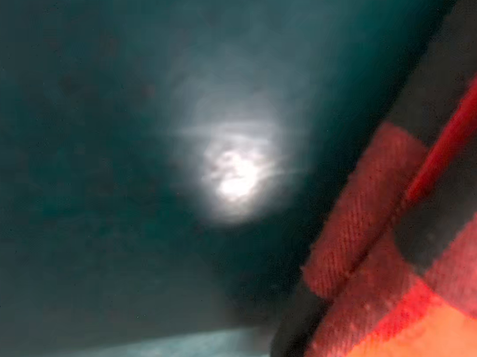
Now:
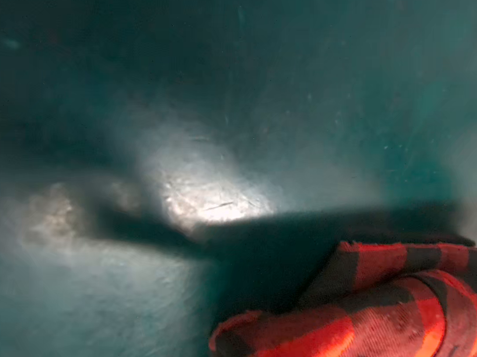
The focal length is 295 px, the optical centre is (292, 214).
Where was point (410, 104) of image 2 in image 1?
out of view
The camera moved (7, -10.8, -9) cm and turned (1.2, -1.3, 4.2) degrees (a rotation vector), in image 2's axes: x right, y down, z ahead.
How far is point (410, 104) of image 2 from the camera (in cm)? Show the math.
Same point in image 1: out of view, so can't triangulate
Depth by eye ≈ 11.2 cm
